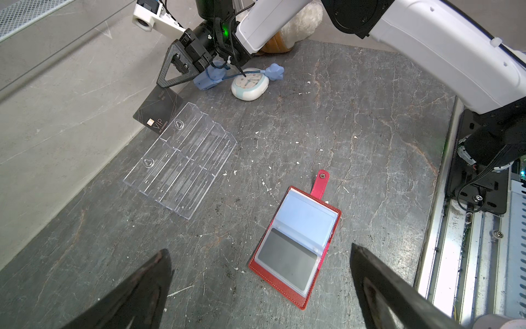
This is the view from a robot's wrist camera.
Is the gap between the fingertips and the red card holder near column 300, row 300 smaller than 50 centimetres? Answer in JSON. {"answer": true}
